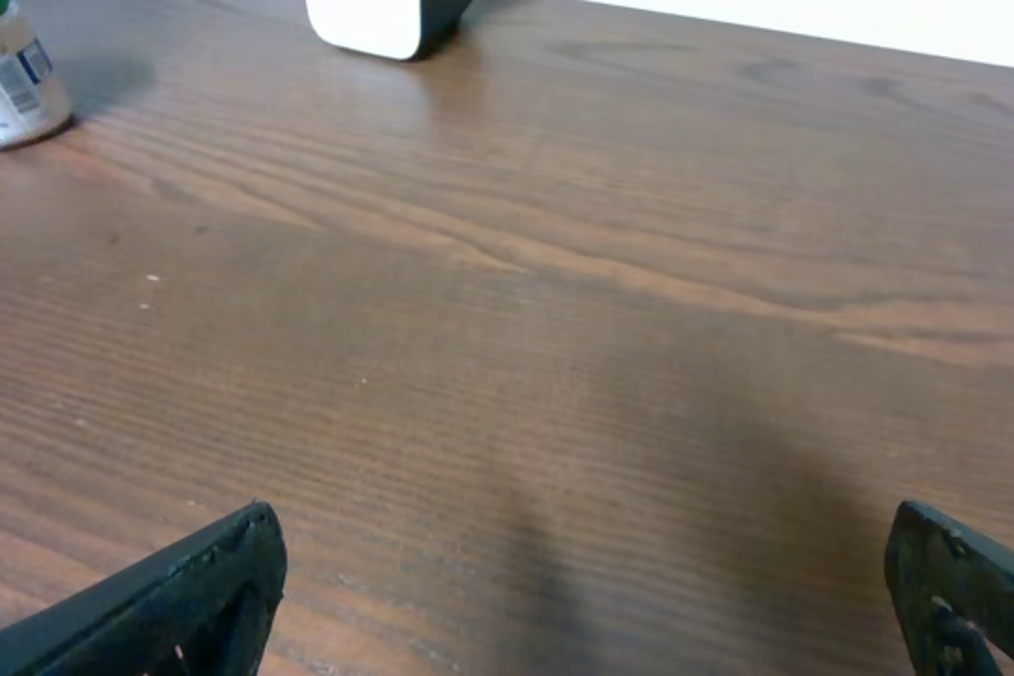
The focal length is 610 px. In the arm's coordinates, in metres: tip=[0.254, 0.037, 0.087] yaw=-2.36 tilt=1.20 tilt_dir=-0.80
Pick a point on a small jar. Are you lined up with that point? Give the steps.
Small jar: pixel (23, 96)
Spot straight below the gripper: below the image
Offset right in the image ≈ -0.300 m
Offset up in the image ≈ 0.278 m
Image right, in the arm's axes = (cos(yaw), sin(yaw)) = (cos(-2.36), sin(-2.36)) = (-0.710, -0.704)
Image up, in the arm's axes = (-sin(yaw), cos(yaw)) = (0.704, -0.710)
Move = offset right × image right + offset up × image up = -0.300 × (-0.710, -0.704) + 0.278 × (0.704, -0.710) = (0.409, 0.014) m
New position = tip + move = (0.254, 0.037) + (0.409, 0.014) = (0.663, 0.051) m
Distance to move = √(0.409² + 0.014²) = 0.409 m
Lined up (within 0.02 m)? 0.409 ≥ 0.02, so no
